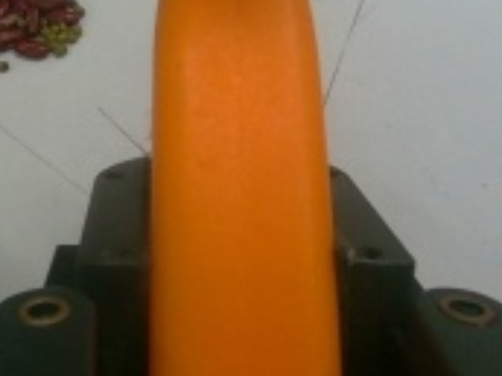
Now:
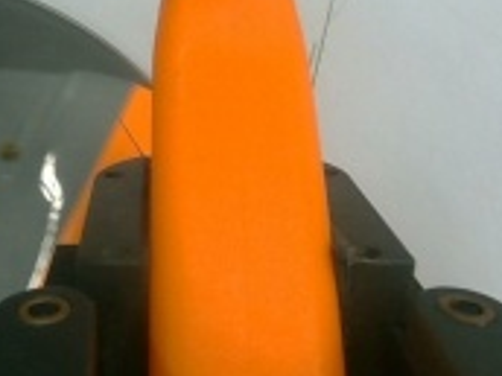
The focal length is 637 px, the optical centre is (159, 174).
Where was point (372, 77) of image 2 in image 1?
out of view
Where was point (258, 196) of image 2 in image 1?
moved
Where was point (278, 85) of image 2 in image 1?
moved
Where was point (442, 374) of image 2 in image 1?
on the gripper
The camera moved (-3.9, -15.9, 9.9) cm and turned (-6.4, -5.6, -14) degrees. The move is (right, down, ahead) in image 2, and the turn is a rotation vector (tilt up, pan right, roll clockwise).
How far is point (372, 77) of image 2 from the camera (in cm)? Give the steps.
In image 1: out of view, so can't triangulate
Depth by eye ≈ 22.0 cm
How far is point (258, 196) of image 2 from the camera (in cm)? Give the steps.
In image 1: it moved, so can't triangulate
Depth by eye ≈ 8.1 cm
